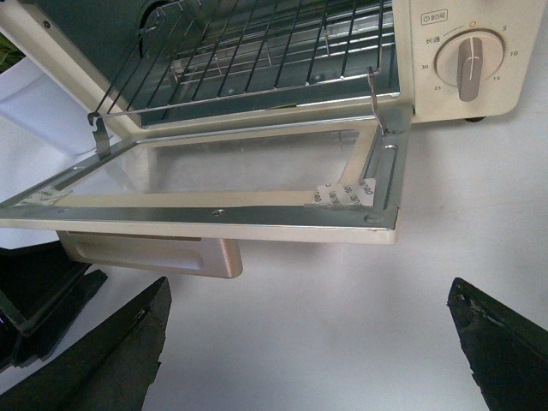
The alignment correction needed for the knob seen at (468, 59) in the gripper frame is 0.10 meters to the right and 0.05 meters up.
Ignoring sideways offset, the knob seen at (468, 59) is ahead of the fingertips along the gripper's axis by 0.13 meters.
